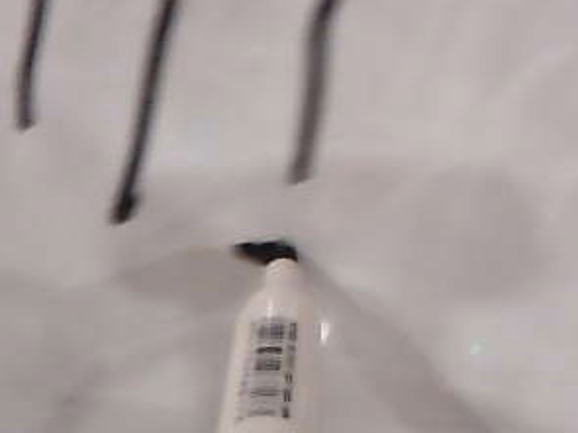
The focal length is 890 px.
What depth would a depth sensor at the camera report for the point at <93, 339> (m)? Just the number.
0.199
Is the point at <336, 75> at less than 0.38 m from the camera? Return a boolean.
true
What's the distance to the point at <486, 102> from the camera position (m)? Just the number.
0.154
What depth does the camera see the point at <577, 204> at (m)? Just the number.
0.158
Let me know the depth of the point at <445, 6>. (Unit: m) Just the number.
0.149
